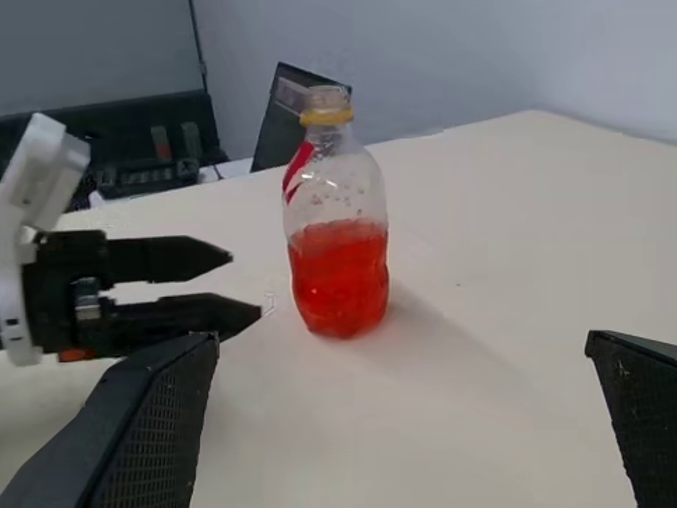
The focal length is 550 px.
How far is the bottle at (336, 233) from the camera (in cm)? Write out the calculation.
True span ≈ 16.7 cm
Edges: (321, 86), (348, 337)
Apparent span = √((348 − 321)² + (337 − 86)²) = 252 px
Depth = focal length × true span ÷ apparent span = 550 × 16.7 ÷ 252 = 36.4 cm
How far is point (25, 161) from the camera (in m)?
0.235
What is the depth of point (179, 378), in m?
0.082
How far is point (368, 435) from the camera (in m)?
0.308
